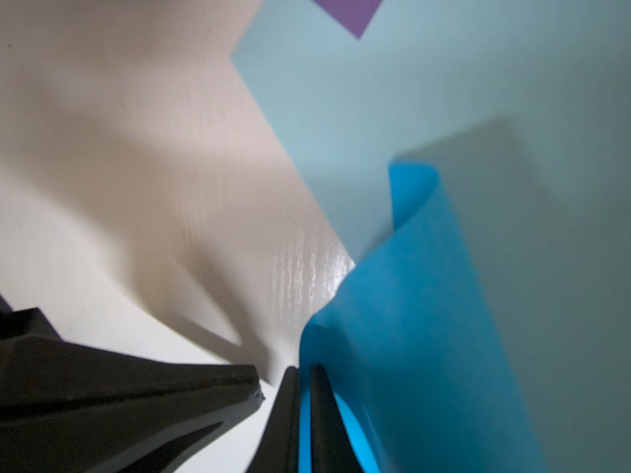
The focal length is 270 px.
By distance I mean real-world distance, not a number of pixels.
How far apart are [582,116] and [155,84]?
0.381 feet

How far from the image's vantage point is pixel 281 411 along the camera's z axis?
7.3 centimetres

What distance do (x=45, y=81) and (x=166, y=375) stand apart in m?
0.153

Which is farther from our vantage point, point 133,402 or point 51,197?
point 51,197

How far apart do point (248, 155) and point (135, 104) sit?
2.16 inches

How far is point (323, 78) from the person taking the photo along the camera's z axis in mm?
66

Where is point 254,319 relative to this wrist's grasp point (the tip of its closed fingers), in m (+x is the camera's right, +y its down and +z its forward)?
(-0.020, -0.017, 0.017)

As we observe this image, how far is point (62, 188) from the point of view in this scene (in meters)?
0.147

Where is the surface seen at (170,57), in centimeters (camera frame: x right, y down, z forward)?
(-4.8, -5.5, 8.3)

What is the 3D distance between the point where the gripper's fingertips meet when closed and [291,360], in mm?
16

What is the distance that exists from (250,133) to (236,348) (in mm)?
92

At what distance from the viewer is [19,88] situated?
14.2 centimetres

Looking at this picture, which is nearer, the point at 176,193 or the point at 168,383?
the point at 168,383

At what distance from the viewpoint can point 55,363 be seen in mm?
69

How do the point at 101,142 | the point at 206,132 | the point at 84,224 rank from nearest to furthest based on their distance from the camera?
the point at 206,132 → the point at 101,142 → the point at 84,224

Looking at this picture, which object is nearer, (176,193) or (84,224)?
(176,193)

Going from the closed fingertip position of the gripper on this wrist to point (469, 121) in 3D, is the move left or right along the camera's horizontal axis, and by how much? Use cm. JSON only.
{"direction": "right", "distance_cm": 3.9}

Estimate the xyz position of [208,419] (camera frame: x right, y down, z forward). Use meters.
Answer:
(-0.036, 0.056, 0.086)

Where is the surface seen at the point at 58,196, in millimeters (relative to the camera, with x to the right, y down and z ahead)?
(-160, -23, 153)

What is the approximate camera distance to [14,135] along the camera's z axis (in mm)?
158

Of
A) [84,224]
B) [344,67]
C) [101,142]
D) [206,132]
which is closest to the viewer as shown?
[344,67]

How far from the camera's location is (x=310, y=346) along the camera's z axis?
4.10 inches

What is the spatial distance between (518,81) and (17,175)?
274mm

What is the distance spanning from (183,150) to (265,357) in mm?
87

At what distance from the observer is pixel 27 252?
19.9cm

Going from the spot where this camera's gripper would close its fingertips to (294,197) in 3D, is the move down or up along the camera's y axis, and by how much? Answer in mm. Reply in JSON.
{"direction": "up", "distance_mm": 61}

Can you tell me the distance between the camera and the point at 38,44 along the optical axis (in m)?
0.120
